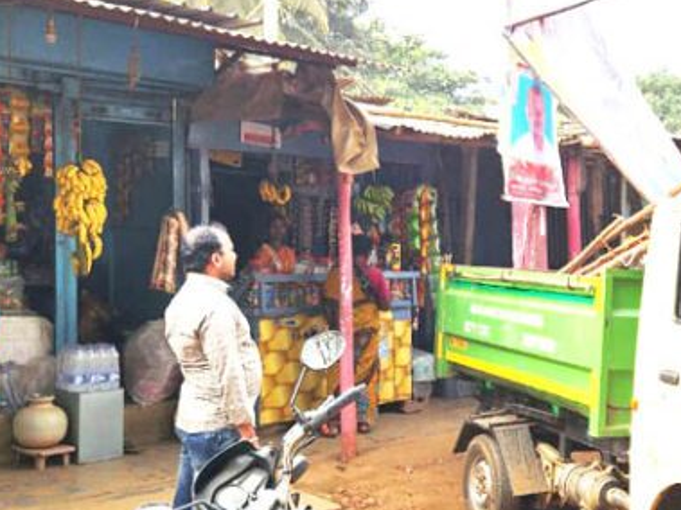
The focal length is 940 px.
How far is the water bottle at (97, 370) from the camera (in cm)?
746.5
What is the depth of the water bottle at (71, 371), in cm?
740.2
